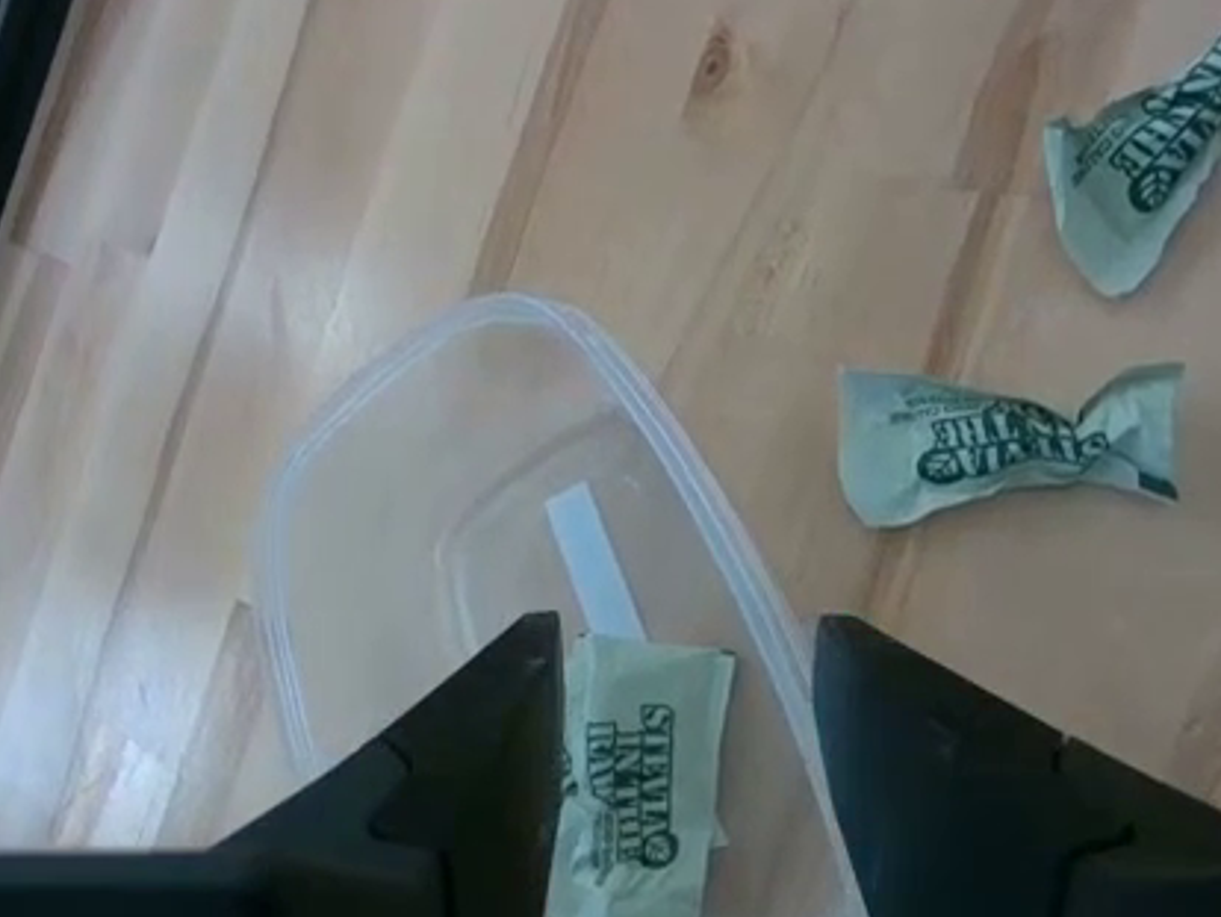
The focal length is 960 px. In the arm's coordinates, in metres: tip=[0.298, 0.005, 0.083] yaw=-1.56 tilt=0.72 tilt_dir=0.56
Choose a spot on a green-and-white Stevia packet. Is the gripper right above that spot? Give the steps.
Green-and-white Stevia packet: pixel (644, 688)
Spot straight below the gripper: (842, 684)
Gap right in the picture: about -0.038 m
Gap up in the picture: about -0.001 m
Picture right, in the arm's axes = (cos(yaw), sin(yaw)) = (cos(-1.56), sin(-1.56)) = (0.011, -1.000)
Picture up, in the arm's axes = (-sin(yaw), cos(yaw)) = (1.000, 0.011)
Move = gap right * picture right + gap up * picture up = -0.038 * (0.011, -1.000) + (-0.001) * (1.000, 0.011) = (-0.001, 0.038) m
Goal = tip + move = (0.298, 0.005) + (-0.001, 0.038) = (0.297, 0.043) m
Distance to move = sqrt((-0.001)^2 + 0.038^2) = 0.038 m
Lined up (within 0.02 m)? 0.038 >= 0.02, so no
